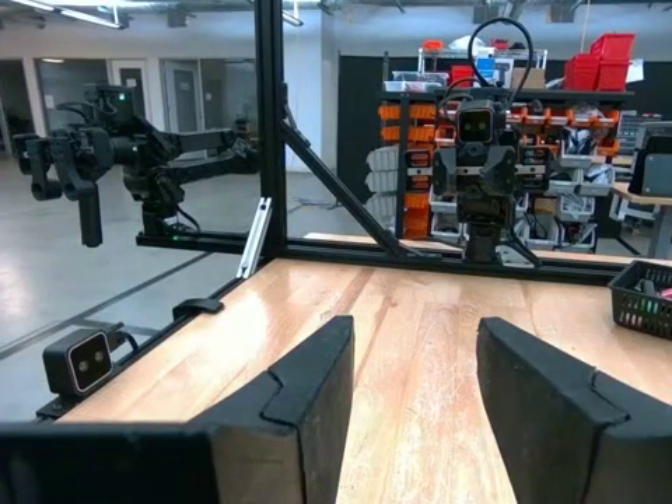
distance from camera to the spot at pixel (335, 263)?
Its depth is about 31.0 in.
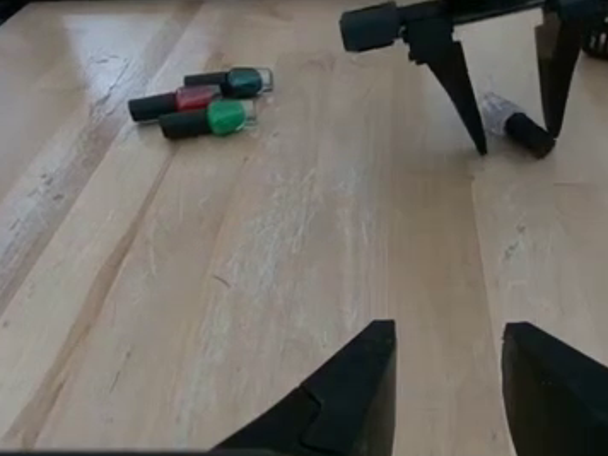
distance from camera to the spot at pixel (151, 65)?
Its depth is about 18.8 in.
